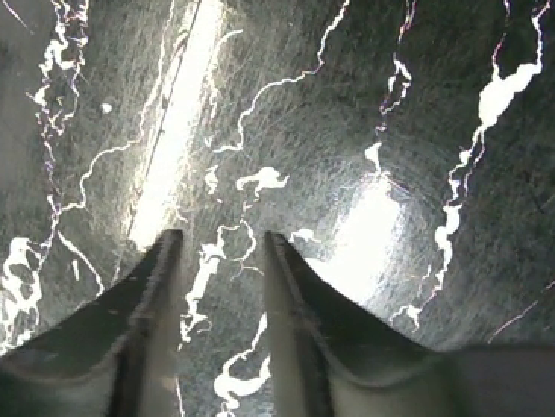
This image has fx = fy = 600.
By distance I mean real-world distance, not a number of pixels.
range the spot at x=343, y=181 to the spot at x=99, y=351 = 18.6cm
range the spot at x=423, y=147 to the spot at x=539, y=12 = 6.3cm
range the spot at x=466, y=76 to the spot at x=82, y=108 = 17.0cm
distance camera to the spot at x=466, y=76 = 22.8cm
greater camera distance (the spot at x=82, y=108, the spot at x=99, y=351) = The spot at x=82, y=108
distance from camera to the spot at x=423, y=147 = 24.1cm
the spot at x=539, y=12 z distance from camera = 21.6cm
